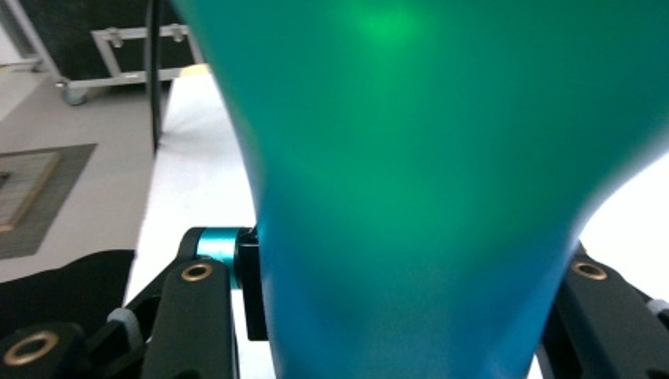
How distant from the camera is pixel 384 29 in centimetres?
3.8

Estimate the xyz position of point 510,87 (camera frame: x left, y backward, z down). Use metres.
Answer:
(-0.020, -0.039, -0.012)

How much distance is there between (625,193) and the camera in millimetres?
270

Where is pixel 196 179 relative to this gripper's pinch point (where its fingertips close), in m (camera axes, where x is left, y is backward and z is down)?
(0.126, -0.178, -0.015)

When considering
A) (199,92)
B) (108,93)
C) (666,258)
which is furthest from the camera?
(108,93)

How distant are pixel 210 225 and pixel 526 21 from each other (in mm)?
249

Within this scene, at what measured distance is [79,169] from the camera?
1.37 meters

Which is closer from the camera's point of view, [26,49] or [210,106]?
[210,106]

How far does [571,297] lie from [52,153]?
1822 millimetres

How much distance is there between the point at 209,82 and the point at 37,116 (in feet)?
6.03

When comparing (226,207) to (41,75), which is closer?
(226,207)

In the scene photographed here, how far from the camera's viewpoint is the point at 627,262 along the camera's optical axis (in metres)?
0.22

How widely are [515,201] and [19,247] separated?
1.47 m

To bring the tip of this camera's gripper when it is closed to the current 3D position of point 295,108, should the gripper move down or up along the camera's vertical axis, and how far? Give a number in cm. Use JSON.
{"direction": "up", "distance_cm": 1.7}

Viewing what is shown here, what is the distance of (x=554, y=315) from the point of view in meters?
0.07

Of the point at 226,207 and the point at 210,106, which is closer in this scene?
the point at 226,207

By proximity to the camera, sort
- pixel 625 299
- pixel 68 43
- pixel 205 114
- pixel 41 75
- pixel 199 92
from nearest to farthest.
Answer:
pixel 625 299, pixel 205 114, pixel 199 92, pixel 68 43, pixel 41 75

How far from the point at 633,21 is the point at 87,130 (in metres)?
1.98

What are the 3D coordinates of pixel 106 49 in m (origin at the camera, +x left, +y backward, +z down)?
(1.069, -1.597, -0.652)

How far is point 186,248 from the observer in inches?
3.34

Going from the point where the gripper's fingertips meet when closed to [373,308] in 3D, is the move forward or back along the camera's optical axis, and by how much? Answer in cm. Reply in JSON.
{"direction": "back", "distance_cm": 5.5}

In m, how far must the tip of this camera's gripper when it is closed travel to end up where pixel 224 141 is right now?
0.26

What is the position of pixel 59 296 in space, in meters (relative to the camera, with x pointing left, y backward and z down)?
(0.235, -0.290, 0.092)

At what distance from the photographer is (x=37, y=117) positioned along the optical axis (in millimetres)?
1684

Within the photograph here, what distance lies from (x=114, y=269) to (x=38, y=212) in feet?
3.96

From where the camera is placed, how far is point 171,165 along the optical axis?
306 mm

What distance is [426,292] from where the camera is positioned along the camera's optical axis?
0.05 meters
